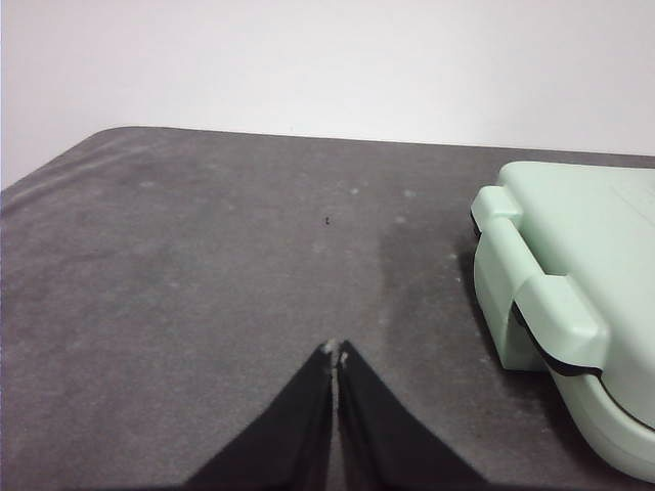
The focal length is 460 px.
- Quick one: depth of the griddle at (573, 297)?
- 23.7 centimeters
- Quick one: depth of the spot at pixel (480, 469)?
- 24.0 centimeters
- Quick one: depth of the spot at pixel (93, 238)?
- 41.7 centimeters
